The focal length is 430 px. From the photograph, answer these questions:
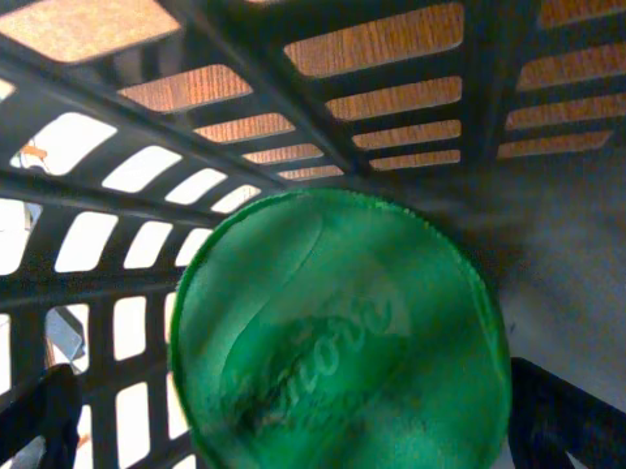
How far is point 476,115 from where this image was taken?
94mm

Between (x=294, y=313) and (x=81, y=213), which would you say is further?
(x=81, y=213)

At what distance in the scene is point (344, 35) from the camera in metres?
0.061

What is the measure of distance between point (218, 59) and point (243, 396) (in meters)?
0.062

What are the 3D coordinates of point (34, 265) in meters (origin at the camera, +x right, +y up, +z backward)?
(-0.072, -0.008, -0.105)

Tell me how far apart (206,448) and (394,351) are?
4.4cm

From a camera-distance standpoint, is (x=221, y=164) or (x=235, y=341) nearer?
(x=235, y=341)

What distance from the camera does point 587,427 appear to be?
0.071 metres

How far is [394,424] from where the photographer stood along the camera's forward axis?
0.074 metres

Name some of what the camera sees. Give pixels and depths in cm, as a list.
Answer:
- round green tub (337, 326): 7.7 cm
- grey slatted basket (604, 261): 13.6 cm

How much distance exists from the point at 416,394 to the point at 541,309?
0.089 m

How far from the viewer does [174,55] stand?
64 mm

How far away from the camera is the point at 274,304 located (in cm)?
8.1

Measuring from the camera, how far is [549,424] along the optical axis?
0.259ft

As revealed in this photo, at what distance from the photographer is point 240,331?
0.083 m

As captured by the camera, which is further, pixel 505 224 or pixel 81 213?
pixel 505 224

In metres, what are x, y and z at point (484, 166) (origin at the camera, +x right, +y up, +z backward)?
(0.054, 0.022, -0.136)

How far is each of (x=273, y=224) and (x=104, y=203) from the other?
0.189ft
